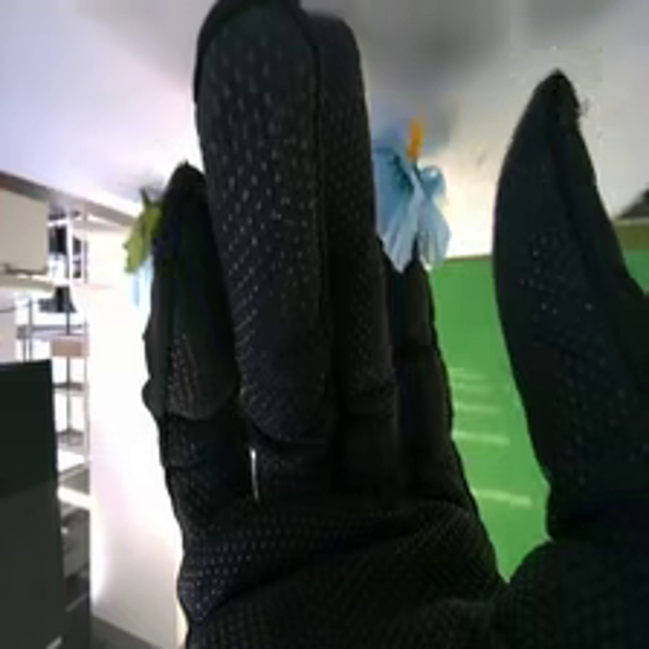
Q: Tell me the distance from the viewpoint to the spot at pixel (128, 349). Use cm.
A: The depth is 305.7 cm.
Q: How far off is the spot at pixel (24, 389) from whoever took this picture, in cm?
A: 68.2 cm from the camera.
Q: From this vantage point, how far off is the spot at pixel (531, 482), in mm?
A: Looks like 1075 mm.
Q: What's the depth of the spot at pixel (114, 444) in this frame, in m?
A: It's 3.155 m away.
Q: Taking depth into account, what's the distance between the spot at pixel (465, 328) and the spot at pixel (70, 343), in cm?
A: It's about 435.2 cm.
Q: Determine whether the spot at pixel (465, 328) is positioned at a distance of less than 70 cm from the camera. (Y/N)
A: N
